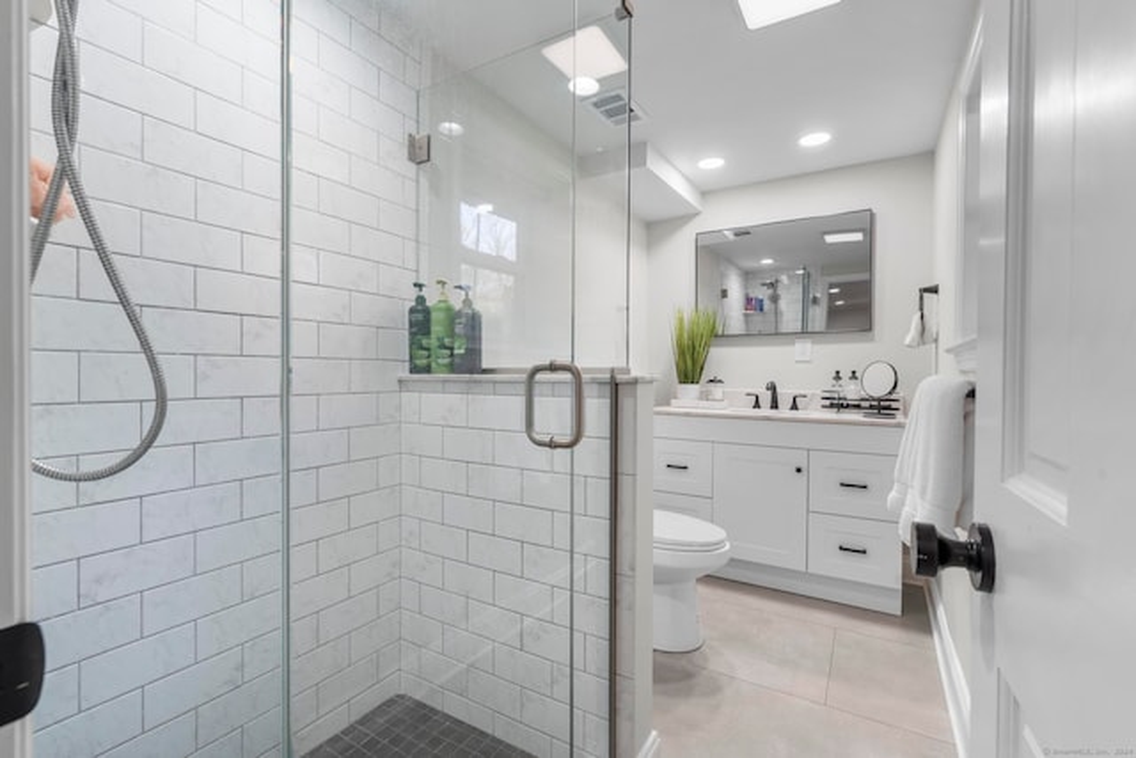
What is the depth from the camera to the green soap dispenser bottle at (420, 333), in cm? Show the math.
Opposite edges: (419, 282), (418, 373)
Actual size across the line of sight ≈ 32.1 cm
Size in pixels = √((419 − 418)² + (373 − 282)²) = 91 px
Focal length ≈ 500 px
Depth = focal length × actual size / size in pixels = 500 × 32.1 / 91 = 176.4 cm
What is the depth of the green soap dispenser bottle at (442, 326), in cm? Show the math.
Opposite edges: (442, 279), (442, 373)
Actual size across the line of sight ≈ 32.4 cm
Size in pixels = 373 − 279 = 94 px
Depth = focal length × actual size / size in pixels = 500 × 32.4 / 94 = 172.3 cm
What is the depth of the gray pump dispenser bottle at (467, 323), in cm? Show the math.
Opposite edges: (467, 285), (467, 374)
Actual size across the line of sight ≈ 30.6 cm
Size in pixels = 374 − 285 = 89 px
Depth = focal length × actual size / size in pixels = 500 × 30.6 / 89 = 171.9 cm
